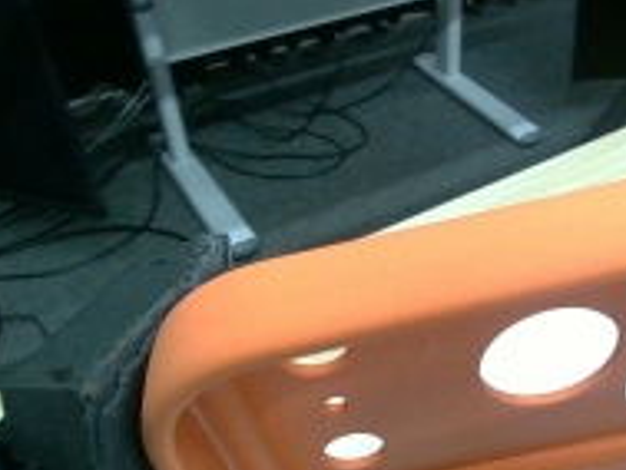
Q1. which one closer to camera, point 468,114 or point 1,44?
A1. point 1,44

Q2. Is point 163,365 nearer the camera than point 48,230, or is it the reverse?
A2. point 163,365

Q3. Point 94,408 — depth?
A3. 71 millimeters

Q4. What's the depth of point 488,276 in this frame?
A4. 62 millimeters

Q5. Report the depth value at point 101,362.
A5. 74 millimeters

